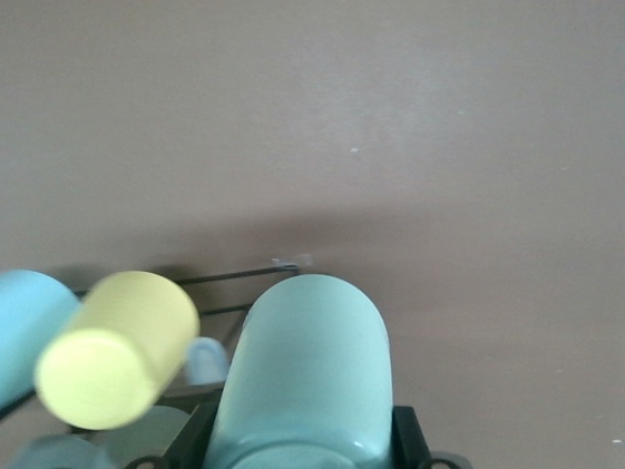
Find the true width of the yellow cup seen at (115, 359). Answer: 6.4 centimetres
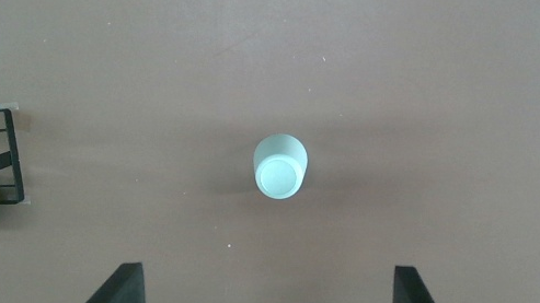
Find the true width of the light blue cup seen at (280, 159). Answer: 6.4 centimetres
